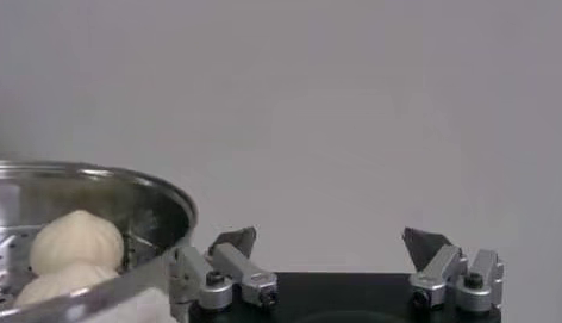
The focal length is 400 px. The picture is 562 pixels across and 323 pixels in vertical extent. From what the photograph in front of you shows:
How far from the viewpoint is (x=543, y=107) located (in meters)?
0.432

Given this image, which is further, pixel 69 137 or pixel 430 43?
pixel 69 137

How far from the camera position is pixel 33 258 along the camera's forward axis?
0.380 meters

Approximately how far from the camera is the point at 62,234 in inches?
14.84

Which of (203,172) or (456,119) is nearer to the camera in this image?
(456,119)

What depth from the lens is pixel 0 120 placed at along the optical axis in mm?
972

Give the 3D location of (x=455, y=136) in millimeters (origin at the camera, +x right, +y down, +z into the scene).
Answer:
(222, -32, 485)

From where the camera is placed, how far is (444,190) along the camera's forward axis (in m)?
0.502

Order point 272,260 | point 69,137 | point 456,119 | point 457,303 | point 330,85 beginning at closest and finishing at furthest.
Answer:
point 457,303 → point 456,119 → point 330,85 → point 272,260 → point 69,137

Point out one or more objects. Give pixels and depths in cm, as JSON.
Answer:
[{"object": "steamer", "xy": [58, 317], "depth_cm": 22.3}]

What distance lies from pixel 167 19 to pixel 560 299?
717 millimetres

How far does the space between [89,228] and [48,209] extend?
105 millimetres

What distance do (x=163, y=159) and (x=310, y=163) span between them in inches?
11.71

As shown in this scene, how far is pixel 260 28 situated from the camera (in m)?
0.606

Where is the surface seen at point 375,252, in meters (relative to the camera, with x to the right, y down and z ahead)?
(0.137, 0.130, 0.564)

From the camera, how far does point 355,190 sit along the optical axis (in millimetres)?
564

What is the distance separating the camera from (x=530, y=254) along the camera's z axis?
18.24 inches

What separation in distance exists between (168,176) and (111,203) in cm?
29.3
